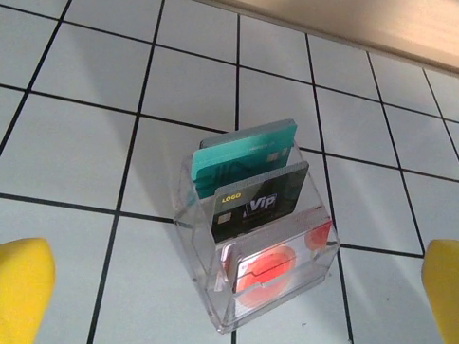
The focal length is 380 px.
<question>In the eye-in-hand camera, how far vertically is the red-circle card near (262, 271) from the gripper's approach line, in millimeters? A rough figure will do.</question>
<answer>down by 139</answer>
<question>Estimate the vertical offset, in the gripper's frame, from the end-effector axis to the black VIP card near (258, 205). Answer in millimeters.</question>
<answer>down by 116</answer>
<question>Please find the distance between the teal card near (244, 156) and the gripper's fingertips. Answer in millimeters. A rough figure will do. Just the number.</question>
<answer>197</answer>
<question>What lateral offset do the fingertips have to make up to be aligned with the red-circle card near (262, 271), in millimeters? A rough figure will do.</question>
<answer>right by 19</answer>
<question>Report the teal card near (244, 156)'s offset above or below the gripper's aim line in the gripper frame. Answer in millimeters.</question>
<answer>down by 81</answer>
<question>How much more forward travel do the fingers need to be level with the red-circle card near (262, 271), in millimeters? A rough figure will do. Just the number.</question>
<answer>120</answer>
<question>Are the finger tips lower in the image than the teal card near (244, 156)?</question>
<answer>yes</answer>
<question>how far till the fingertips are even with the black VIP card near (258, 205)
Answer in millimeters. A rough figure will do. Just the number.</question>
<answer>164</answer>
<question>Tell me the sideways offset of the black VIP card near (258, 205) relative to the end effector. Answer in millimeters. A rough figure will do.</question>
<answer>right by 19</answer>
